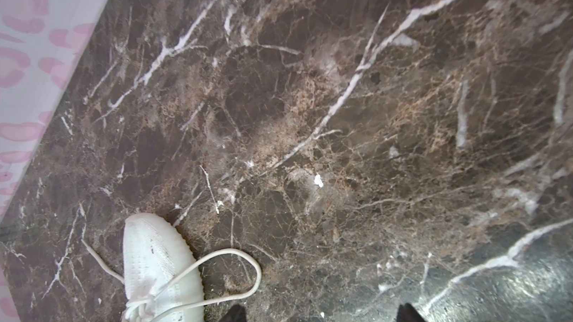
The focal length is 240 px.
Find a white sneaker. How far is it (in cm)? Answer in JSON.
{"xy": [162, 281], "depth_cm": 26.8}
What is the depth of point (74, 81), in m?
0.360
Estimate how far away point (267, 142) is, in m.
0.232
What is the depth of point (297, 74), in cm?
21.2
